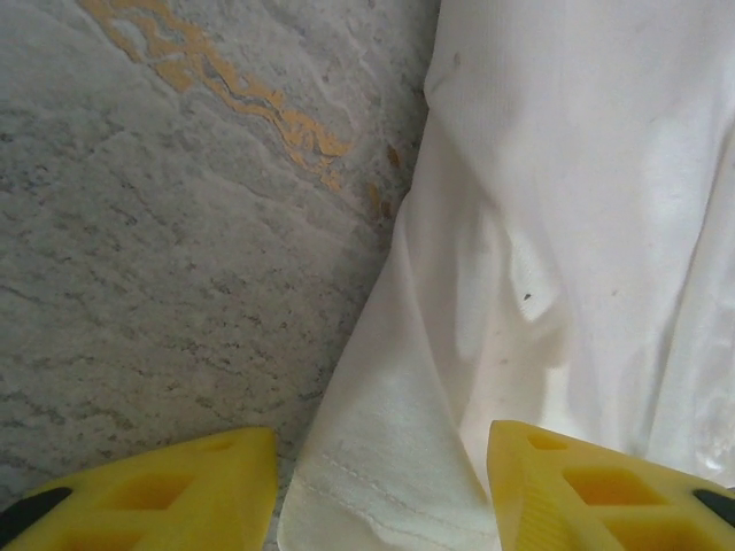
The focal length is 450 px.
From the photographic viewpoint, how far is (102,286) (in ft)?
0.23

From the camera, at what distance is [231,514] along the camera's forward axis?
0.07m

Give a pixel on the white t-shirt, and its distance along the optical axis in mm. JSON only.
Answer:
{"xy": [573, 230], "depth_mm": 121}

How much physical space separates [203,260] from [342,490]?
5.1 cm

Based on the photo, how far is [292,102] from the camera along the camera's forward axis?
0.08 m

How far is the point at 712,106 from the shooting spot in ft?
0.46

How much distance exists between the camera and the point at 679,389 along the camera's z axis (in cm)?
17.1

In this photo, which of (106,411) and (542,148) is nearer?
(106,411)

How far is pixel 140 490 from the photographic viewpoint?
7.0 centimetres

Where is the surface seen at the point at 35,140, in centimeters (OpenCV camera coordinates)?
(-4.6, -1.9, 6.1)

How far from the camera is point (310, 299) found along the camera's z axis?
87mm

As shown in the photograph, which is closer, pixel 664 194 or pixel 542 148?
pixel 542 148

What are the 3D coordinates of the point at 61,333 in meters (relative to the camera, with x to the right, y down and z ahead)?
(-0.047, 0.009, 0.067)

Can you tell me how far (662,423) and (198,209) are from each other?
0.597 feet

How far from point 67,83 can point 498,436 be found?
0.297ft

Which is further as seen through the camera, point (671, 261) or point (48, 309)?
point (671, 261)

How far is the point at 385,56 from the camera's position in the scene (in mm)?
84

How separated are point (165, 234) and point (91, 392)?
28mm
